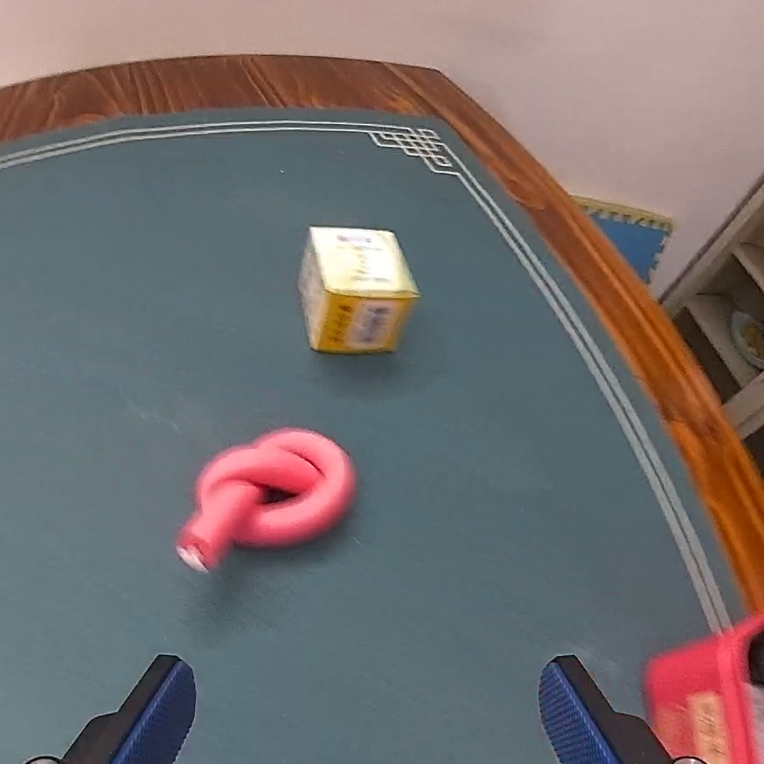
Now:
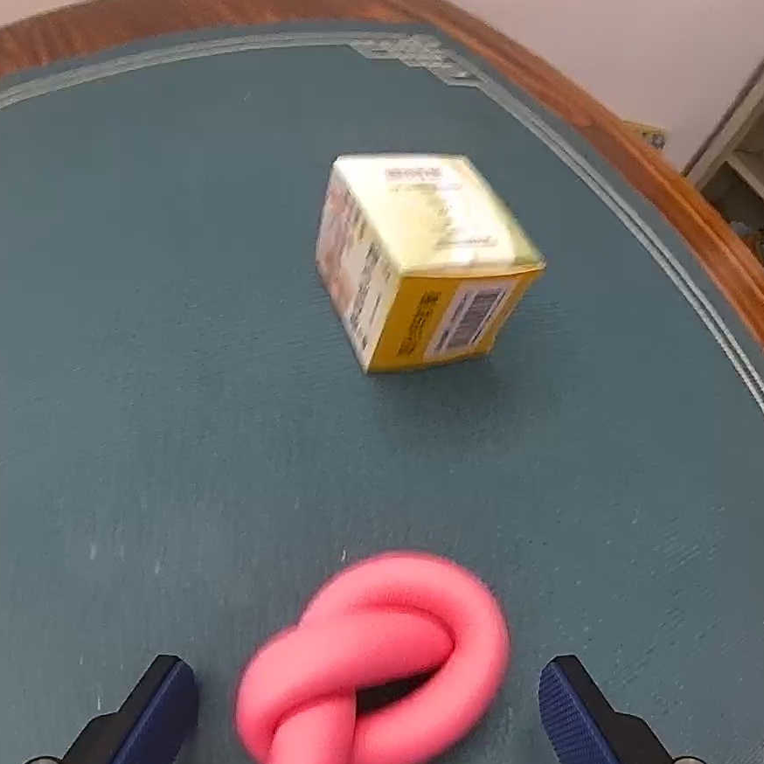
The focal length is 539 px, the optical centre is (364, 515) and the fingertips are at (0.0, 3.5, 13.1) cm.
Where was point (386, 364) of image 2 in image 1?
[325, 347]
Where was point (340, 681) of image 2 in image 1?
[249, 475]
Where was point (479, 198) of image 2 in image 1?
[388, 255]
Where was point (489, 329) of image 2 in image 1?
[390, 333]
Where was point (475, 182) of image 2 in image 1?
[390, 246]
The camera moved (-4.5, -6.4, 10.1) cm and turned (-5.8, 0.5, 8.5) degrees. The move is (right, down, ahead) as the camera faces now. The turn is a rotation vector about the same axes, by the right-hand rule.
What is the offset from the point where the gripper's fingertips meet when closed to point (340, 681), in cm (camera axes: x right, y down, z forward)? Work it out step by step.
In image 1: (249, 475)
Lens distortion: small
Corrected for the turn = (249, 475) rotated by (5.8, -0.5, -8.5) degrees = (234, 438)
Parallax in y = 438 - 681 = -243 px
Pixels from centre = 438 - 515 = -77 px
Depth = (focal length × move down - pixels from centre × move ahead) / parallax = (539 × (-6.4) - (-77) × 10.1) / (-243) = (-3449.6 - (-777.7)) / (-243) = -2671.9 / (-243) = 11.0 cm
Right of the camera = (x - centre x) × depth / focal length = (340 - 364) × 11.0 / 539 = -0.5 cm
Down from the camera = (y - centre y) × depth / focal length = (681 - 515) × 11.0 / 539 = 3.4 cm
From the fingertips = (right, down, depth) - fingertips = (-0.5, 3.4, 11.0) - (0.0, 3.5, 13.1) = (-0.5, -0.1, -2.1) cm
Between the fingers? yes
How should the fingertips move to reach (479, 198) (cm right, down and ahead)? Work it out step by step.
In image 1: (388, 255)
Lens distortion: too large to triangulate
Depth by eye ≈ 13.7 cm
Right of the camera ≈ 3.4 cm
Down from the camera ≈ -9.4 cm
From the fingertips = (right, down, depth) - fingertips = (3.4, -9.4, 13.7) - (0.0, 3.5, 13.1) = (3.4, -12.9, 0.6) cm
Between the fingers? no
